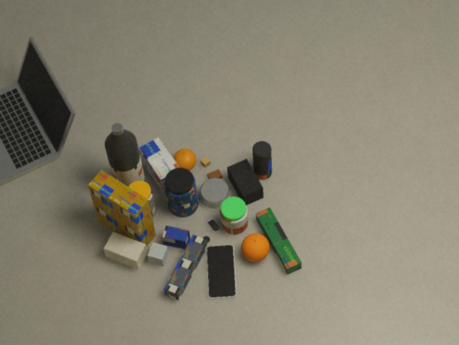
Input: Depth to the spot at pixel column 48, row 93, please.
Output: 3.50 meters.
Input: Check whether the distance from the camera to the jar seen at column 234, row 215 is below 2 meters. Write 1 for yes and 0 for no.
Output: 0
Input: The box seen at column 186, row 267: less than 7 meters from camera? Write 1 for yes and 0 for no.
Output: 1
Input: How far are the laptop seen at column 32, row 118 and the box seen at column 186, row 267 from each other?
Output: 0.70 meters.
